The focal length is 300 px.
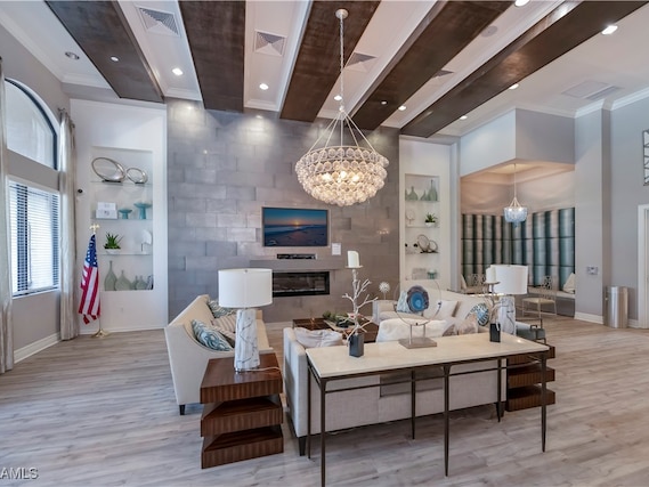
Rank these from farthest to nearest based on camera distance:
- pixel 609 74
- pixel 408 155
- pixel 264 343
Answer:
pixel 408 155 → pixel 609 74 → pixel 264 343

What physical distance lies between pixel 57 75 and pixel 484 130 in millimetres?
8105

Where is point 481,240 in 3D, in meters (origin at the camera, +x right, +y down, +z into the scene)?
(4.27, -0.09, 8.15)

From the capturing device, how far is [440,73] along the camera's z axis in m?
4.75

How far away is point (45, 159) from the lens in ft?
15.8

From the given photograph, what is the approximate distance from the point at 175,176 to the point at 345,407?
504 cm

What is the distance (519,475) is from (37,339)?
6.02m

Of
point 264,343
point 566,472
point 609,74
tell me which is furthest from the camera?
point 609,74

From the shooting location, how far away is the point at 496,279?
2761 millimetres

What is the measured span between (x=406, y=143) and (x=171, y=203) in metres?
5.28

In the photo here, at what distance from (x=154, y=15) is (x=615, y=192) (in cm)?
832

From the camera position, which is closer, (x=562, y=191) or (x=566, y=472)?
(x=566, y=472)

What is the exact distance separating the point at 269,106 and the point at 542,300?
6929mm

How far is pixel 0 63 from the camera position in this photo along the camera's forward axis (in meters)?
3.52

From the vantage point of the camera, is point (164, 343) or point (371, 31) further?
point (164, 343)

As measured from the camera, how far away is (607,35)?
3964 mm

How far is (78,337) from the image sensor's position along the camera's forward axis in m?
5.10

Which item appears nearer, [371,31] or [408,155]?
[371,31]

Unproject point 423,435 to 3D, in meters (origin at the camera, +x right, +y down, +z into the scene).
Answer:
(0.81, 1.56, 2.44)

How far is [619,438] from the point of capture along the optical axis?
242 centimetres

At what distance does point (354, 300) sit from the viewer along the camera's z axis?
2420 mm

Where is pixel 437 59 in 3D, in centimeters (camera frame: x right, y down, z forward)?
(148, -241, 394)

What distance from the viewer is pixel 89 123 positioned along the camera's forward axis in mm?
5339
